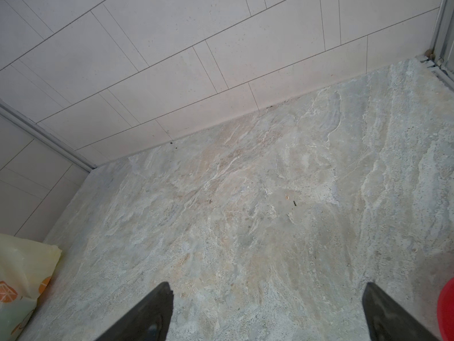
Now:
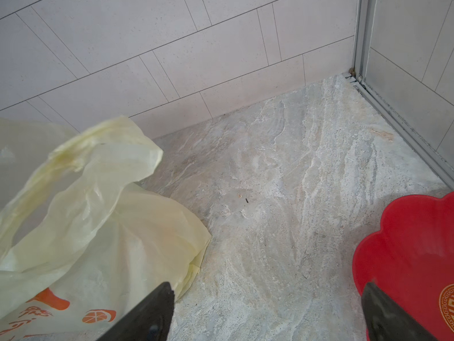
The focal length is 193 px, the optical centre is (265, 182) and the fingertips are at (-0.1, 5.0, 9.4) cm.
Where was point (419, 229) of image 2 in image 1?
out of view
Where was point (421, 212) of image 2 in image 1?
out of view
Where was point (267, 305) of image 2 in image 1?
[316, 328]
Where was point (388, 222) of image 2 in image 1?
out of view
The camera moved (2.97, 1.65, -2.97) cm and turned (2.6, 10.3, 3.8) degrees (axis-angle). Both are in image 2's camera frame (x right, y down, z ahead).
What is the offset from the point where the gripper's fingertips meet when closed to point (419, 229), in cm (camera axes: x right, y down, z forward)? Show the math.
In image 1: out of view, so can't triangulate
Depth: about 26.2 cm
Right of the camera: about 20.9 cm
Down from the camera: about 5.8 cm
Offset = (right, down, depth) - fingertips = (20.9, 5.8, 26.2) - (-0.1, 5.0, 9.4) = (21.0, 0.8, 16.8) cm
Between the fingers? no
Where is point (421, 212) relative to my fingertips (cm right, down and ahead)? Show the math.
In image 1: out of view, so can't triangulate
Depth: about 26.1 cm
Right of the camera: about 21.0 cm
Down from the camera: about 3.8 cm
Offset = (right, down, depth) - fingertips = (21.0, 3.8, 26.1) - (-0.1, 5.0, 9.4) = (21.1, -1.2, 16.7) cm
Between the fingers? no
